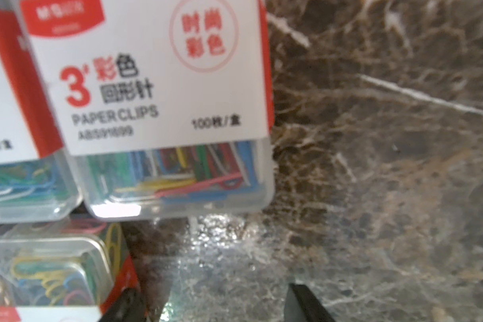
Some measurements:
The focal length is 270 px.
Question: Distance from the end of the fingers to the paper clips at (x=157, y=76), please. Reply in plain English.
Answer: 3.0 inches.

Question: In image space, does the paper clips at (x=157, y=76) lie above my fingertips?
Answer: Yes.

